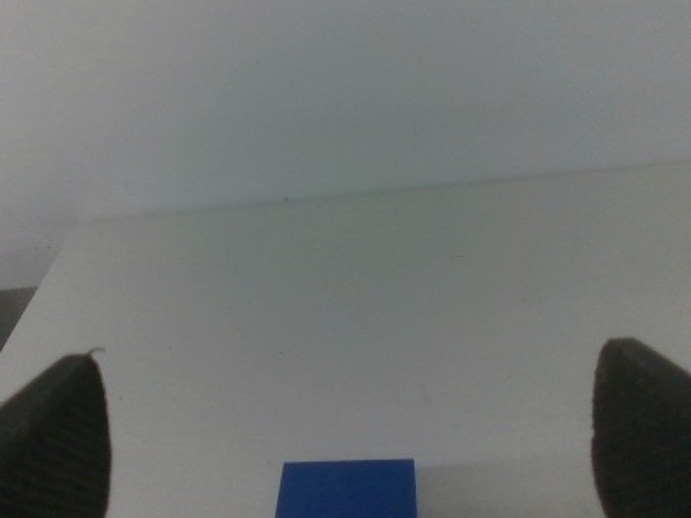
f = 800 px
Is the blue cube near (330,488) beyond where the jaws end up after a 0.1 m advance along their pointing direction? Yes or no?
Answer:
Yes
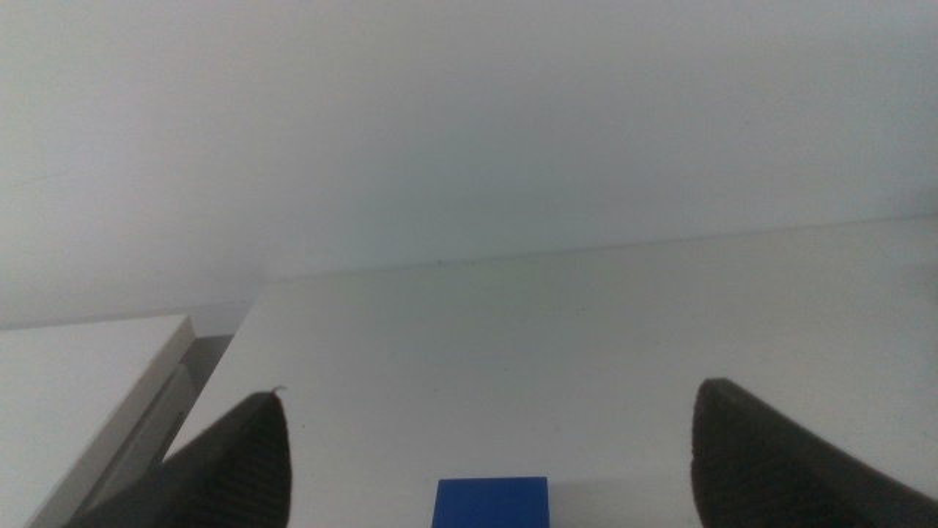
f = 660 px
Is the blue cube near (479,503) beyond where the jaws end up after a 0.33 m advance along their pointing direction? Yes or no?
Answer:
No
